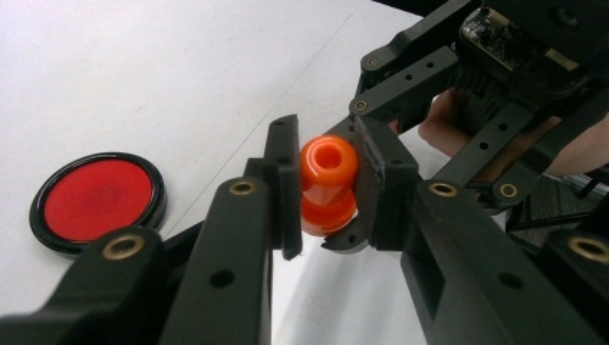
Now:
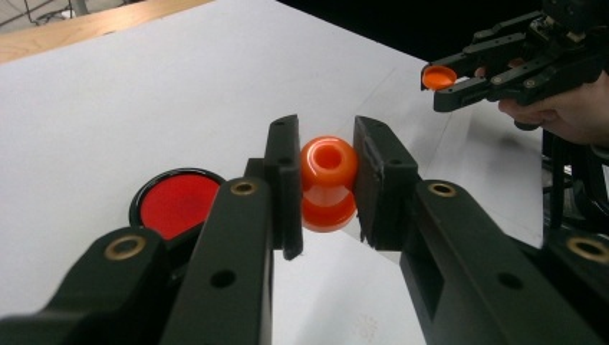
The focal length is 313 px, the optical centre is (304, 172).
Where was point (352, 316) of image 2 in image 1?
[299, 299]
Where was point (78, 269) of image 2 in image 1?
on the gripper
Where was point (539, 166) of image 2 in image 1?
hidden
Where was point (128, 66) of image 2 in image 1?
[33, 38]
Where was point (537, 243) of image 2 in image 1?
hidden
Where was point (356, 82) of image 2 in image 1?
[307, 36]
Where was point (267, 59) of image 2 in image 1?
[204, 17]
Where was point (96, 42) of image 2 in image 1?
out of view
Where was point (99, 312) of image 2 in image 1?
on the gripper
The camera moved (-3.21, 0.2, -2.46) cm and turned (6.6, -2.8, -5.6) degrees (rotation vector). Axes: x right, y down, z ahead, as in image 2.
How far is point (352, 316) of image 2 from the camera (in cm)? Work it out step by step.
Match in image 1: (299, 299)
Lens distortion: small
With the camera's turn undone = (299, 299) rotated by (-6.6, 2.8, 5.6) degrees = (300, 343)
Parallax in x = 300 − 352 = -52 px
Pixels from centre = 300 − 304 = -4 px
Depth = (focal length × move right − pixels from centre × move ahead) ÷ parallax = (313 × (-3.21) − (-4) × (-2.46)) ÷ (-52) = (-1004.73 − 9.84) ÷ (-52) = -1014.57 ÷ (-52) = 19.5 cm
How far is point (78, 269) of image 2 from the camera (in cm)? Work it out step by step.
Match in image 1: it moves with the camera, so can't triangulate
Depth by eye ≈ 5.3 cm
